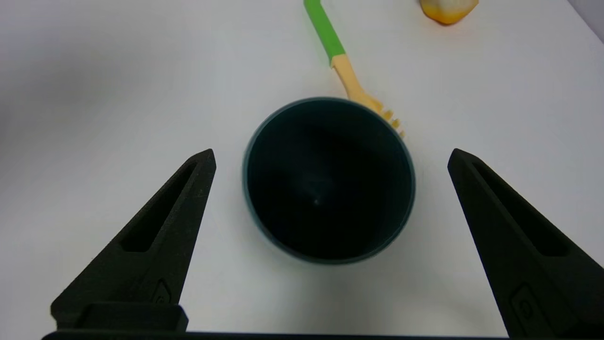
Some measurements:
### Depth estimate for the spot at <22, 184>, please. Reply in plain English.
Maybe 0.208 m.

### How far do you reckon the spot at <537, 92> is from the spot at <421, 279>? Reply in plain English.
Looks like 0.256 m.

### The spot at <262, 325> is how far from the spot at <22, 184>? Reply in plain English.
Straight line: 0.189 m.

